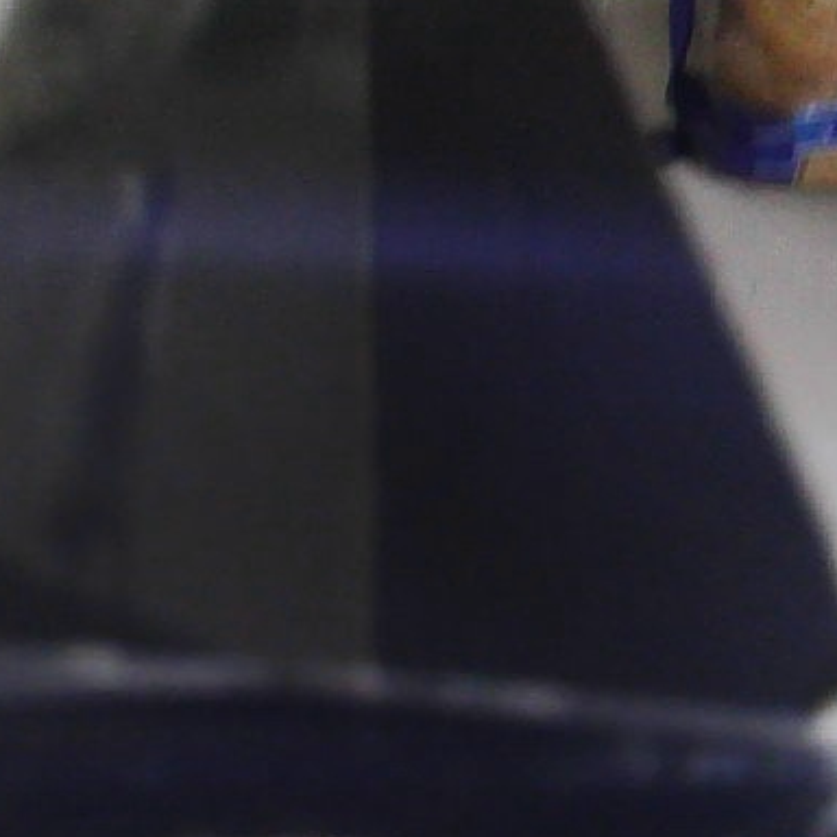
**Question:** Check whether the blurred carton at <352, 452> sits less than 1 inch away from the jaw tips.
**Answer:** no

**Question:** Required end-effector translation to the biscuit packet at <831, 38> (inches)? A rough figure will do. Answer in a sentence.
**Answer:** To land the fingertips on the biscuit packet at <831, 38>, translate the gripper 4 inches right, 2 inches up and 5 inches forward.

